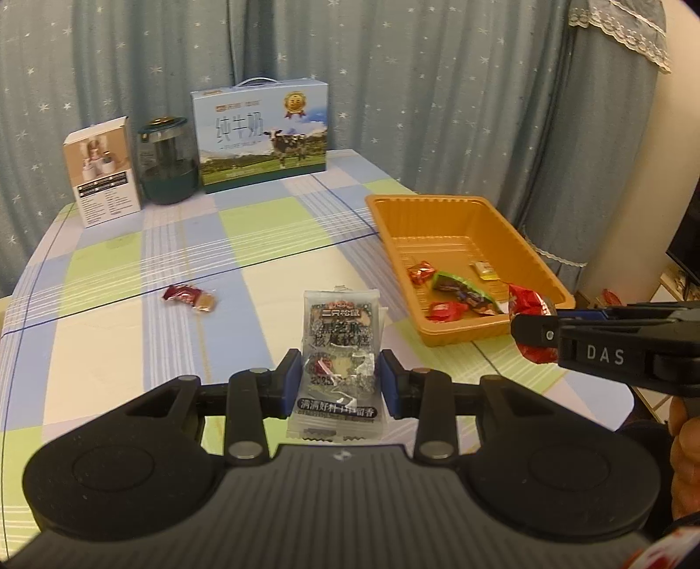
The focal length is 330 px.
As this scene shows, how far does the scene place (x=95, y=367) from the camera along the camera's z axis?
293mm

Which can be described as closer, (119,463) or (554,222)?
(119,463)

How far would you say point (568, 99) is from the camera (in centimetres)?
89.3

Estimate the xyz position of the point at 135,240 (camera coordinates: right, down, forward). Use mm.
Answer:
(-354, -63, 480)

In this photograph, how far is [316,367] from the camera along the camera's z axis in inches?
5.71

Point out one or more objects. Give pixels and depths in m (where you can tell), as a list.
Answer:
- clear grey snack packet (339, 345)
- cow (289, 146): 0.636 m
- small white box (104, 171): 0.475 m
- counter (271, 245): 0.486 m
- dark green jar (167, 162): 0.533 m

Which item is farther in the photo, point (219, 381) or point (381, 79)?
point (381, 79)

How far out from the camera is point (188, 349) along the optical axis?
33.1 cm

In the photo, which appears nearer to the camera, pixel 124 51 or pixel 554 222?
pixel 124 51

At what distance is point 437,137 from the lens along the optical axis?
1.096 metres

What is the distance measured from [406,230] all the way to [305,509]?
0.492 meters

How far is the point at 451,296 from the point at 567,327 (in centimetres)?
29.6

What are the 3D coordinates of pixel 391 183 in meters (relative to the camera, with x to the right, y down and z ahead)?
(0.107, -0.201, 0.676)

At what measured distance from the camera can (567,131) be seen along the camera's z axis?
3.082 ft

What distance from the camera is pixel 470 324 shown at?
29.6 centimetres

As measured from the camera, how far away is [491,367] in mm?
331

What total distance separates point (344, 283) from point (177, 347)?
0.226m

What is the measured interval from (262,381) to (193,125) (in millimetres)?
595
